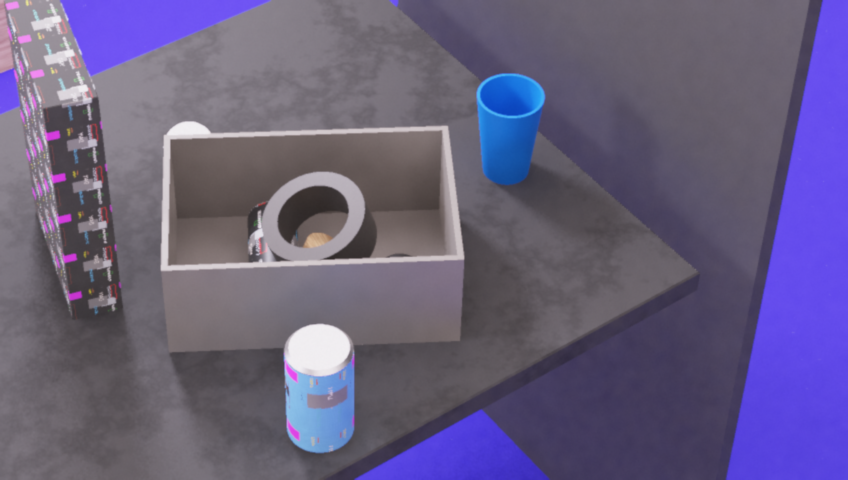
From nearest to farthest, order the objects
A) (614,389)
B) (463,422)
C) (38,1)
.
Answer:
(38,1), (614,389), (463,422)

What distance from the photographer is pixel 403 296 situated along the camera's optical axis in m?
2.073

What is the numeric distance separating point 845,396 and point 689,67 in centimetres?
97.3

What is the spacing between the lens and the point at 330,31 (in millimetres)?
2481

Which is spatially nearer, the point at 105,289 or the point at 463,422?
the point at 105,289

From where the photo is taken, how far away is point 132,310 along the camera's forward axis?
2.147 meters

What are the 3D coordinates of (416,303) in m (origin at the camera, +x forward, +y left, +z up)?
(2.082, 0.008, -0.064)

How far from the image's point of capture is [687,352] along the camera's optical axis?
245.0 cm

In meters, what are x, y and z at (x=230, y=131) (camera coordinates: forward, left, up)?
(2.349, 0.222, 0.124)

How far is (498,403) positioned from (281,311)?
906 millimetres

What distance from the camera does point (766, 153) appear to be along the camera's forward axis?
2.156 meters

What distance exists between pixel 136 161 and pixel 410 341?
41.1 centimetres

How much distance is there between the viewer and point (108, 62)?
138.63 inches

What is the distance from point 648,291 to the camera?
2.183m

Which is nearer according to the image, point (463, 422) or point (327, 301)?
point (327, 301)

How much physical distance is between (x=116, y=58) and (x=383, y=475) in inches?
40.16

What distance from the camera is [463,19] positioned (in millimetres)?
2563

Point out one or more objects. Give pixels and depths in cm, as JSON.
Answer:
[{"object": "box", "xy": [65, 154], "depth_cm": 197.7}]
